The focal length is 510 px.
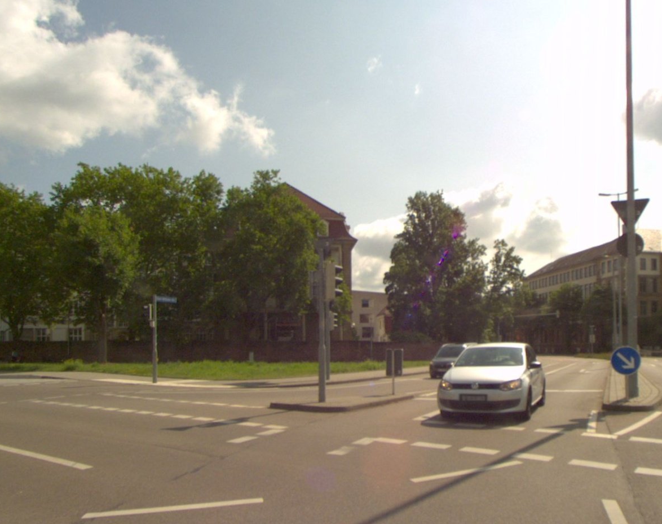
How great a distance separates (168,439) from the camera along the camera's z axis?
880 cm

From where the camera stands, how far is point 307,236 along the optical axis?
5646cm

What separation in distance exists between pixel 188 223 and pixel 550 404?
48.9 metres

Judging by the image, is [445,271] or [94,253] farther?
[445,271]

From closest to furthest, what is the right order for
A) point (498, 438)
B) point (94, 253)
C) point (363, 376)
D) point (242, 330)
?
point (498, 438)
point (363, 376)
point (94, 253)
point (242, 330)

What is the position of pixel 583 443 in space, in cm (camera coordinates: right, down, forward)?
(374, 263, 684)

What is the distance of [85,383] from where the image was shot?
21459mm

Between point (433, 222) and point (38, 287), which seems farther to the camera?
point (433, 222)

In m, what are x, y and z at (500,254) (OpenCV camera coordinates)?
(22.16, -0.99, 64.73)

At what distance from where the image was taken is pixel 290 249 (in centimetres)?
5107

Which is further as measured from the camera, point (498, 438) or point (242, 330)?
point (242, 330)

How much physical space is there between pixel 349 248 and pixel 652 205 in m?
56.4

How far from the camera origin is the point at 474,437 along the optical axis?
24.9 ft

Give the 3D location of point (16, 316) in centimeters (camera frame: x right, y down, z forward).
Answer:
(-2996, 568, 5417)

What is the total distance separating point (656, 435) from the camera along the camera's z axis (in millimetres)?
7287

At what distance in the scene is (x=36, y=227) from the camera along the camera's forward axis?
5112 centimetres

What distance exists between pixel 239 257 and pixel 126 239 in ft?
45.3

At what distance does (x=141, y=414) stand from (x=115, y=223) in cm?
2489

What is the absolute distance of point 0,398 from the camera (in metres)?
16.4

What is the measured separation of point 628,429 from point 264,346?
151 ft

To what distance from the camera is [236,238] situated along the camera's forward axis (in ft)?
183

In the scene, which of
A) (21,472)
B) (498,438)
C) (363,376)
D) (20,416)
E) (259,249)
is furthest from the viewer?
(259,249)

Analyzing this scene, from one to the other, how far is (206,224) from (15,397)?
3547cm
